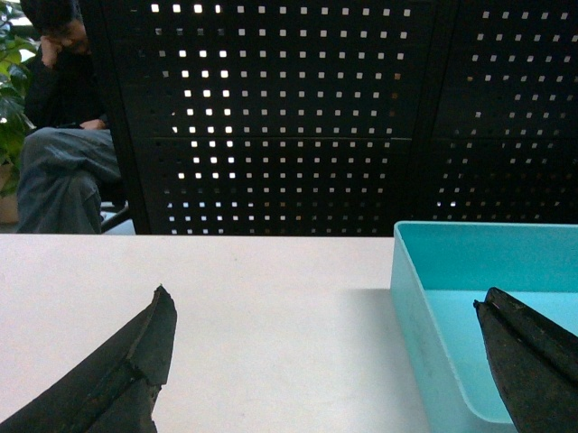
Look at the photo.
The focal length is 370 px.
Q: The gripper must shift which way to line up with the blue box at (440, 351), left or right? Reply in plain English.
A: In the photo, the blue box at (440, 351) is found to the right of the gripper.
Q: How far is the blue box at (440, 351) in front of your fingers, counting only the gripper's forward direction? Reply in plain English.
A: Ignoring sideways offset, the blue box at (440, 351) is ahead of the fingertips along the gripper's axis by 11.6 cm.
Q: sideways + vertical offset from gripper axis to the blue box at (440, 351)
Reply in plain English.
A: To center the blue box at (440, 351) on the tool axis, the gripper moves 10.2 cm to the right and 15.7 cm down.
